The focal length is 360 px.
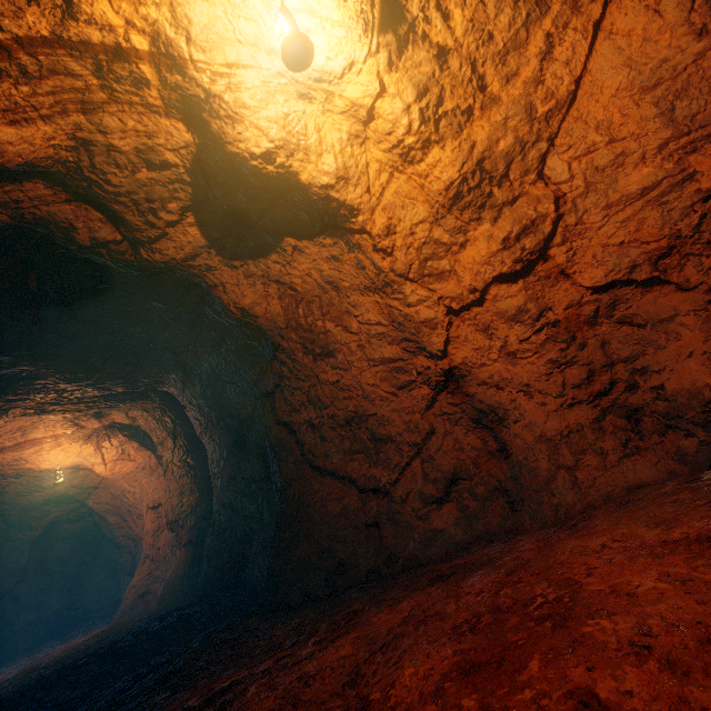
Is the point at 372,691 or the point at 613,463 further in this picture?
the point at 613,463

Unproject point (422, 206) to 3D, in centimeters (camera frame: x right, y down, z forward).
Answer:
(74, -165, 393)

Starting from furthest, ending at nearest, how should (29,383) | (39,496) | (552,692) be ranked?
1. (39,496)
2. (29,383)
3. (552,692)

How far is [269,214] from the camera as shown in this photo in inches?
173

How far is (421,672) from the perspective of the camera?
5.52ft

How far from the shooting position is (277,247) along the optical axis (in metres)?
4.84

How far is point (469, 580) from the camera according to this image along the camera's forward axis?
2494 mm

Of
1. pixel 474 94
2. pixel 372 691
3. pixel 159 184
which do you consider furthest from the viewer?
pixel 159 184

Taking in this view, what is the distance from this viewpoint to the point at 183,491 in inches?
334

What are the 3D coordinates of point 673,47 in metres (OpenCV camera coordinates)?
(2.41, -2.34, 2.70)

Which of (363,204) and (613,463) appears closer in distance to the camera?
(613,463)

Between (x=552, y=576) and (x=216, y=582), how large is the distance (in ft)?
20.1

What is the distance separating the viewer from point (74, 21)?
254 cm

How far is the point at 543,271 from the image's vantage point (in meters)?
3.49

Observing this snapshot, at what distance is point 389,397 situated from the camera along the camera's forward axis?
15.7 ft

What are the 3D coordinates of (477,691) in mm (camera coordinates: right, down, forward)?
(478, 1320, 1396)

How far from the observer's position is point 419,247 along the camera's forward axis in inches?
160

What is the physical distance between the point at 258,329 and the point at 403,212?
2.87 metres

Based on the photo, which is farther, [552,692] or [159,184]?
[159,184]

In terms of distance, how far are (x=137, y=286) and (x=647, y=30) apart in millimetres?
6544

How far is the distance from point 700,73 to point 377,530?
5007 mm

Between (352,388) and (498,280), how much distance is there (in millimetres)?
2409

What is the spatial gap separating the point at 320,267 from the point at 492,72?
2.72 meters
